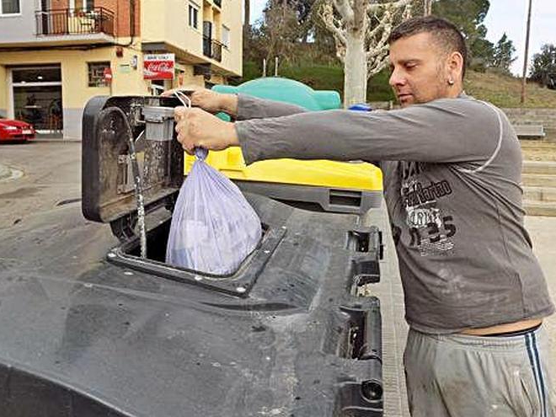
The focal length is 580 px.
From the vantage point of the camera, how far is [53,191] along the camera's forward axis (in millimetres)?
10700

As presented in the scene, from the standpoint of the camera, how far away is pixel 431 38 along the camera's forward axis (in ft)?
5.67

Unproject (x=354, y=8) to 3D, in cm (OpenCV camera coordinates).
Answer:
(164, -431, 1247)

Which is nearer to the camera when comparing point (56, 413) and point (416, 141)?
point (56, 413)

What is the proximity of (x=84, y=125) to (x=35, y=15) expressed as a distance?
24.5 metres

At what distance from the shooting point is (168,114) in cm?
171

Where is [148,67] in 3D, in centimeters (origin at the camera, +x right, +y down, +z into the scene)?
(-421, -457, 1872)

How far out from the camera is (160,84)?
2604 cm

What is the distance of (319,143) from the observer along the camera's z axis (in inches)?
59.4

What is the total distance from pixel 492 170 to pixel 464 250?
0.82ft

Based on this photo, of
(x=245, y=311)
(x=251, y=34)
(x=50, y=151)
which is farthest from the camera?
(x=251, y=34)

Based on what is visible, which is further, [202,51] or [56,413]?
[202,51]

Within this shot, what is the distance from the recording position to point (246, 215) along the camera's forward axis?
6.16 ft

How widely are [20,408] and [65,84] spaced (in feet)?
81.5

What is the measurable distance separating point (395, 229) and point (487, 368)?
513 millimetres

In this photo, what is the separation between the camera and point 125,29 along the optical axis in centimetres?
2361

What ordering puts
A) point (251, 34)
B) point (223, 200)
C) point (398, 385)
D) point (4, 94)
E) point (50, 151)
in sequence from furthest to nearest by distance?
point (251, 34)
point (4, 94)
point (50, 151)
point (398, 385)
point (223, 200)

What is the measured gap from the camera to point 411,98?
5.93 feet

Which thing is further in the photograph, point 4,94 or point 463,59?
point 4,94

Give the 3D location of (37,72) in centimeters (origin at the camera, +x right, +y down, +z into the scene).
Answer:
(-1034, -583, 2471)

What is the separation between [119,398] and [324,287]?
87 centimetres

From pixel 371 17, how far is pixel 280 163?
978 inches

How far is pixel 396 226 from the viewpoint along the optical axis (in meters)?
1.93
